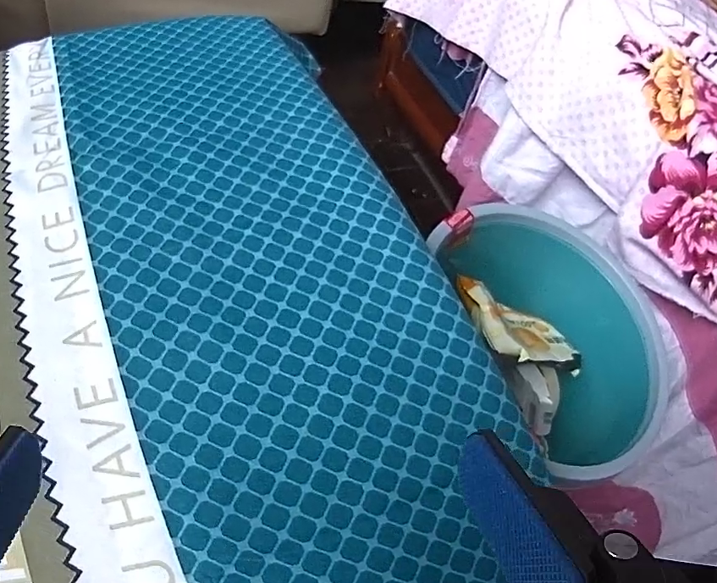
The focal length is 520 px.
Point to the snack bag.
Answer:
(515, 330)

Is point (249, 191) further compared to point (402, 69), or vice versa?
point (402, 69)

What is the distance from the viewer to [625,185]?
1.556 ft

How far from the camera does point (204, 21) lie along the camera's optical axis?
0.403 m

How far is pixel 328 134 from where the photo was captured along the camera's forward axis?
1.109 feet

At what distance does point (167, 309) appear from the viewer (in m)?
0.239

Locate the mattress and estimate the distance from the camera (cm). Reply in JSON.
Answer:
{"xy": [261, 284], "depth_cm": 26.1}

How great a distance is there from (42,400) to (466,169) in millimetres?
640

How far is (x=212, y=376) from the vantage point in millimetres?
226

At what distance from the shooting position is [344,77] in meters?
1.275

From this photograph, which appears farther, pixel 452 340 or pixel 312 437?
pixel 452 340

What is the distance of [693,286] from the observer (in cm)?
40.0

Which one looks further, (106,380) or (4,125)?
(4,125)

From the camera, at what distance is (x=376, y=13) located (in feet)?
4.596

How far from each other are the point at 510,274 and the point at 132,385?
1.180ft

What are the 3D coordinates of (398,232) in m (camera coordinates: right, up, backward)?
(0.023, 0.034, -0.299)

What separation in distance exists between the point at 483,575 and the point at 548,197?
1.588 ft

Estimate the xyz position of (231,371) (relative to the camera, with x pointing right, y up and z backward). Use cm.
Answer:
(-5.7, -3.7, -23.0)

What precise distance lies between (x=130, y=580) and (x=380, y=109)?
1178 mm

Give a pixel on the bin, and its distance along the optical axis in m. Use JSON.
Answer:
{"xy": [613, 318], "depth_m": 0.434}
